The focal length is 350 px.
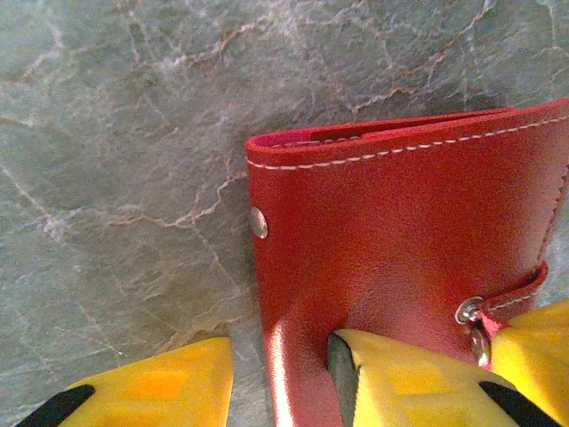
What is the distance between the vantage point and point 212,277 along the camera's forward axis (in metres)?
0.086

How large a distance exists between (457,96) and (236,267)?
0.222 ft

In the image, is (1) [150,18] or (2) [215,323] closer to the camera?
(1) [150,18]

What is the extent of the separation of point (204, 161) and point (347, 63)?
1.43 inches

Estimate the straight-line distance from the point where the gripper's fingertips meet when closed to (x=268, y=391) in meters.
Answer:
0.025

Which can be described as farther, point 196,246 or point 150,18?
point 196,246

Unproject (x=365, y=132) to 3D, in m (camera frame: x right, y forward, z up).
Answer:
(0.019, 0.078, 0.018)

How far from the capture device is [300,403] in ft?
0.314

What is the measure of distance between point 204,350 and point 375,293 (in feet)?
0.135

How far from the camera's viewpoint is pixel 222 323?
92 mm

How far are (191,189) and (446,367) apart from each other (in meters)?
0.062

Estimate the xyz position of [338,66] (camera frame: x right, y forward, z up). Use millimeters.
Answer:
(12, 73, 31)

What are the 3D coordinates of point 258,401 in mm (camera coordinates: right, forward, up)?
(-7, 109, -59)

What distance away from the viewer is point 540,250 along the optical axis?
94 millimetres

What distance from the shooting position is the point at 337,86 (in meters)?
0.075

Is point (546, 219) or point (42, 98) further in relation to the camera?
point (546, 219)

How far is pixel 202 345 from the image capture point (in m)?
0.081

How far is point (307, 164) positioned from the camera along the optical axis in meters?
0.062

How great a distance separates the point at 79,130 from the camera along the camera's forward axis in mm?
64

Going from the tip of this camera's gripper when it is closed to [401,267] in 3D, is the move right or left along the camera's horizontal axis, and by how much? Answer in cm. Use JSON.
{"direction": "right", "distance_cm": 2.7}

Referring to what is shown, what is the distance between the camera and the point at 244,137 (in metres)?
0.074

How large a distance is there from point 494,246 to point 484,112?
0.109 feet

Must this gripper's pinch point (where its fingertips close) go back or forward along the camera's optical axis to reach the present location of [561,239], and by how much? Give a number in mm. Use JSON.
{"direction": "forward", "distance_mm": 25}

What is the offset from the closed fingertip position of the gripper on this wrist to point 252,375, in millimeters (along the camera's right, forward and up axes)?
(-10, 10, -13)
